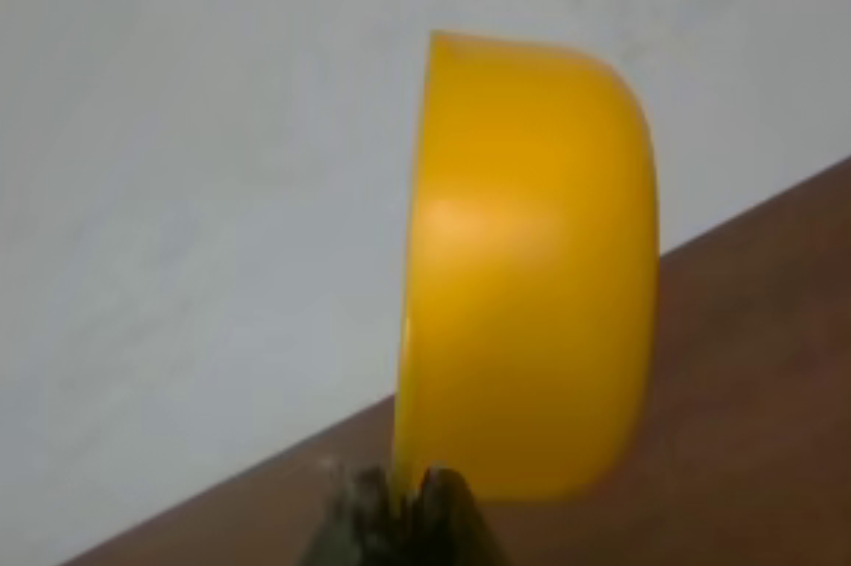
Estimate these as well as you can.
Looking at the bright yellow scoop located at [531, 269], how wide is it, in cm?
approximately 2.9 cm
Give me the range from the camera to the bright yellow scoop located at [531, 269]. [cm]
approximately 10.6 cm
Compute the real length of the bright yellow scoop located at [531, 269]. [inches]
approximately 2.1 in
